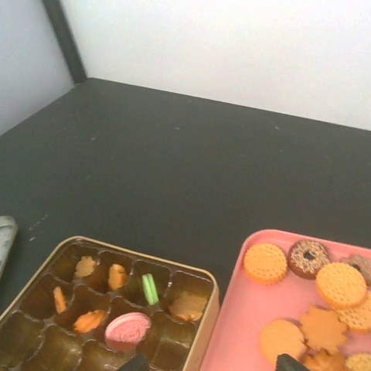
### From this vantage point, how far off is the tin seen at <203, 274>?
31.5 cm.

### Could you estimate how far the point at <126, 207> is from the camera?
47.4 cm.

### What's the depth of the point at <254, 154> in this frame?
51.8 cm.

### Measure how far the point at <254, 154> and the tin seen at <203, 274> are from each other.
25.9 cm.

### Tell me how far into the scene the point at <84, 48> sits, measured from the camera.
79.1 cm.

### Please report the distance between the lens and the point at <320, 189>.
44.4 cm.

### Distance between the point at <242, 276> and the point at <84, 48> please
66.6 cm.

